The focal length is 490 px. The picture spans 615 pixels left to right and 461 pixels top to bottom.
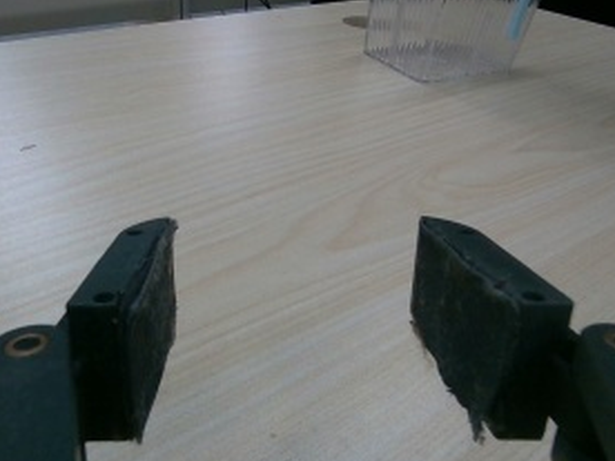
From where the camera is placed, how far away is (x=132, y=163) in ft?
0.810

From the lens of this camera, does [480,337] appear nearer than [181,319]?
Yes

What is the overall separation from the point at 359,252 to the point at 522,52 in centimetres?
35.0

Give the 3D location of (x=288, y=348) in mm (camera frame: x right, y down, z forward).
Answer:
(-7, 40, 167)

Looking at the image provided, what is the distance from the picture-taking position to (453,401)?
0.159m

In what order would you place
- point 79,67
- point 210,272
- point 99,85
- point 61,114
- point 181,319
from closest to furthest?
point 181,319 < point 210,272 < point 61,114 < point 99,85 < point 79,67

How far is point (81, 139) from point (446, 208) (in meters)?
0.200

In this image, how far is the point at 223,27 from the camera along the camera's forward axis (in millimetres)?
448

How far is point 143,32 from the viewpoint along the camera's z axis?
42.1 cm

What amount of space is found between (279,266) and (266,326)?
3.3 centimetres

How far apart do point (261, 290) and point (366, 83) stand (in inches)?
9.11

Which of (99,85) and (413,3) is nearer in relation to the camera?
(99,85)

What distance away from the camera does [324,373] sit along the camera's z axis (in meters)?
0.161

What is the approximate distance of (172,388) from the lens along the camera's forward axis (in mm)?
149

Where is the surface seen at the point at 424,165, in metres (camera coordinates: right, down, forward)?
(0.064, -0.036, 0.277)

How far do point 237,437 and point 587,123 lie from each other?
0.321m

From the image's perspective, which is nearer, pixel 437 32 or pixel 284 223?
pixel 284 223

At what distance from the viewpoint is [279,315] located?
17.8 centimetres

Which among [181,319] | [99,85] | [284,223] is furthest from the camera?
[99,85]

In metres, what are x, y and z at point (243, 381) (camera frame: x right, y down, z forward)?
(-0.021, 0.048, 0.154)

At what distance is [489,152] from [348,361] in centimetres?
18.4

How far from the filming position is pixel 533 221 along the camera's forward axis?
244 millimetres

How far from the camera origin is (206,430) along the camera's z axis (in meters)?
0.140
